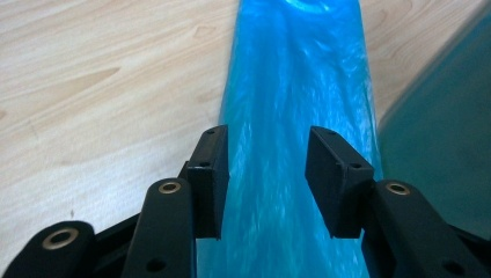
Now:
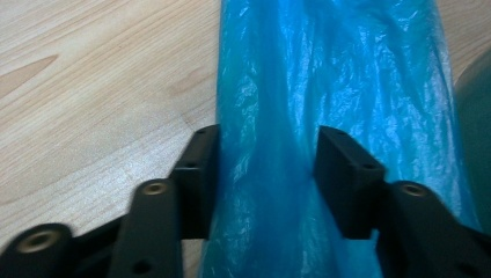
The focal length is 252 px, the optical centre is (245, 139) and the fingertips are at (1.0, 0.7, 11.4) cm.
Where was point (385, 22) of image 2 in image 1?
[337, 70]
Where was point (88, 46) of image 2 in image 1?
[142, 64]
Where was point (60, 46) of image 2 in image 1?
[122, 62]
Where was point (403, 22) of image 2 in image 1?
[348, 72]
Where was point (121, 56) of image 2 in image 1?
[165, 73]
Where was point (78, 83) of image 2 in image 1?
[134, 88]
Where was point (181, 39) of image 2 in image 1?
[207, 67]
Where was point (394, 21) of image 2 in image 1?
[343, 70]
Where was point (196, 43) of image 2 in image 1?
[217, 70]
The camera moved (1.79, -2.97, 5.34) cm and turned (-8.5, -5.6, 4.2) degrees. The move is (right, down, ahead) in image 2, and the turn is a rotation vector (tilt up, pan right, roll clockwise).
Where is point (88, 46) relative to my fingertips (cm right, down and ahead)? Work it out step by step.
Match in image 1: (142, 64)
Lens distortion: small
Corrected for the turn = (142, 64) rotated by (8.5, 5.6, -4.2) degrees = (158, 32)
Disparity in x = 158 - 88 = 70 px
Pixels from centre = 158 - 245 = -87 px
Depth = (focal length × move right - pixels from centre × move ahead) / disparity = (252 × 1.79 - (-87) × 5.34) / 70 = (451.08 - (-464.58)) / 70 = 915.66 / 70 = 13.1 cm
Right of the camera = (x - centre x) × depth / focal length = (88 - 245) × 13.1 / 252 = -8.2 cm
Down from the camera = (y - centre y) × depth / focal length = (46 - 139) × 13.1 / 252 = -4.8 cm
Offset = (right, down, depth) - fingertips = (-8.2, -4.8, 13.1) - (1.0, 0.7, 11.4) = (-9.2, -5.5, 1.7) cm
Between the fingers? no
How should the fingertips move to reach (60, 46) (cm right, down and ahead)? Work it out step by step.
Match in image 1: (122, 62)
Lens distortion: small
Corrected for the turn = (122, 62) rotated by (8.5, 5.6, -4.2) degrees = (139, 32)
Disparity in x = 139 - 60 = 79 px
Pixels from centre = 139 - 245 = -106 px
Depth = (focal length × move right - pixels from centre × move ahead) / disparity = (252 × 1.79 - (-106) × 5.34) / 79 = (451.08 - (-566.04)) / 79 = 1017.12 / 79 = 12.9 cm
Right of the camera = (x - centre x) × depth / focal length = (60 - 245) × 12.9 / 252 = -9.5 cm
Down from the camera = (y - centre y) × depth / focal length = (46 - 139) × 12.9 / 252 = -4.8 cm
Offset = (right, down, depth) - fingertips = (-9.5, -4.8, 12.9) - (1.0, 0.7, 11.4) = (-10.5, -5.5, 1.5) cm
Between the fingers? no
